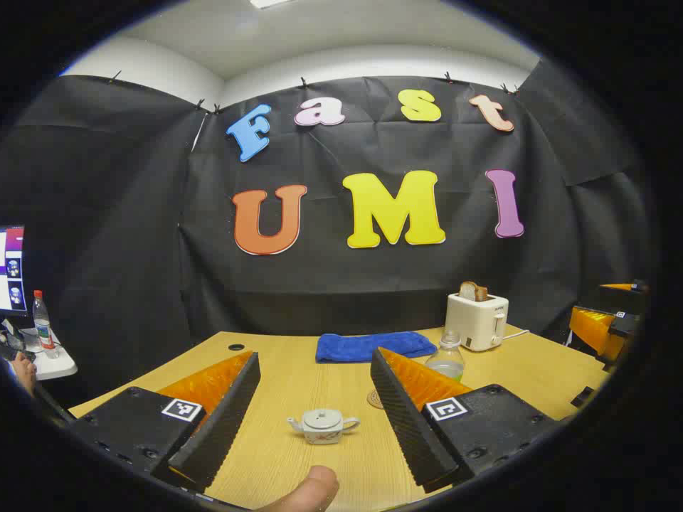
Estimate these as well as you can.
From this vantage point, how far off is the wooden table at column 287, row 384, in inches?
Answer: around 16.7 inches
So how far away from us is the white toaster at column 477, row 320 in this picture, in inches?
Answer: around 19.2 inches
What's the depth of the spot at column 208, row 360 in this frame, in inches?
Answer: around 19.4 inches
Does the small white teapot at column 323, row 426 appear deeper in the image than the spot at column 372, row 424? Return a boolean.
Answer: false
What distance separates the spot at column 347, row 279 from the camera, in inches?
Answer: around 29.5 inches
